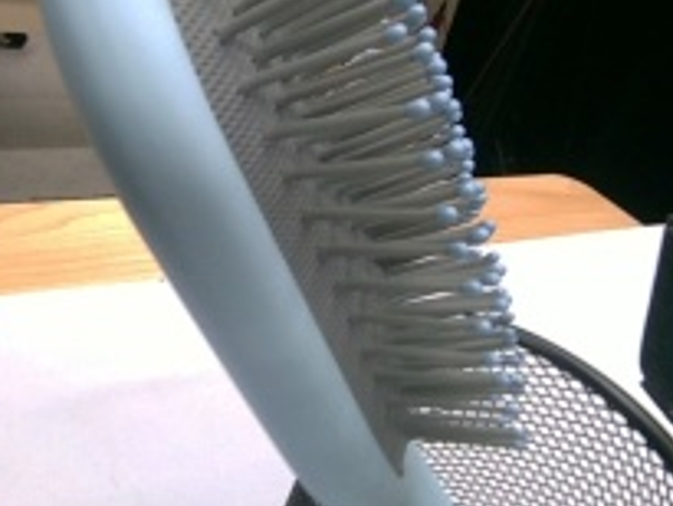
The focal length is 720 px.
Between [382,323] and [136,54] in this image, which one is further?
[382,323]

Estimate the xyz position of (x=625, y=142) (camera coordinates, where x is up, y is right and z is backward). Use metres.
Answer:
(0.214, 0.547, -1.443)

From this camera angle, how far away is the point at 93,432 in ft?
0.802

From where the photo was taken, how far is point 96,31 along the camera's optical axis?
0.210ft

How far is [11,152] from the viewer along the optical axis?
1451 mm

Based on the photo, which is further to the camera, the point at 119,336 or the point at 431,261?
the point at 119,336

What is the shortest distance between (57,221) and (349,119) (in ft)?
1.036

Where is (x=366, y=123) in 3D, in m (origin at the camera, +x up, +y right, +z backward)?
(0.015, 0.003, -0.082)

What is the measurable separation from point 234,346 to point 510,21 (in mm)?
1355

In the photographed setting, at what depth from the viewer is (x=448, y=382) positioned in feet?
0.326

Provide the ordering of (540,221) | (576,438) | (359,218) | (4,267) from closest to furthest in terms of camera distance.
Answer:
(359,218), (576,438), (4,267), (540,221)

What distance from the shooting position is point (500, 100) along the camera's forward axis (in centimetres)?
139.6

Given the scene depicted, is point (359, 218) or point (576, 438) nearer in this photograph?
point (359, 218)

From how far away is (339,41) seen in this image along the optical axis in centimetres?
7.9

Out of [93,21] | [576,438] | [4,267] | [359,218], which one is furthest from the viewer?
[4,267]

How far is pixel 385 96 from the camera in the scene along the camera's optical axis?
8.3cm

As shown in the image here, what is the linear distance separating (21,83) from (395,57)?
1862 millimetres

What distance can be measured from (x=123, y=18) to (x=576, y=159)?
1576 millimetres

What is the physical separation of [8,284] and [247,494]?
0.151 meters

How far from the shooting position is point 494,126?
143.0cm

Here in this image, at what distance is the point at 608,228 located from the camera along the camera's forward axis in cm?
52.1

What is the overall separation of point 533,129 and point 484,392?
4.769 feet

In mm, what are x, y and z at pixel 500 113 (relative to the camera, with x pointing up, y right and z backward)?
(271, 311, -1416)
